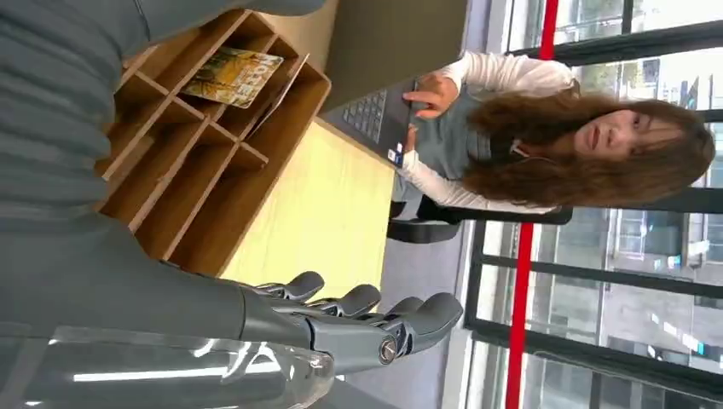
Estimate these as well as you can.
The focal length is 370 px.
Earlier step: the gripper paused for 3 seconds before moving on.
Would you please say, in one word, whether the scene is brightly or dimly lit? Brightly
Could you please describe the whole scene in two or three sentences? The view is turned on its side and shows a person with long brown hair sitting at a light wooden table and using a laptop. A wooden organizer with several compartments stands on the table, and grey robotic parts with dark fingers are in the foreground. Behind the person are large windows with dark frames and a red stripe running across them.
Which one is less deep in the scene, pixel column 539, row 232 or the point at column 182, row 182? the point at column 182, row 182
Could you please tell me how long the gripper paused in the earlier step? 3 seconds
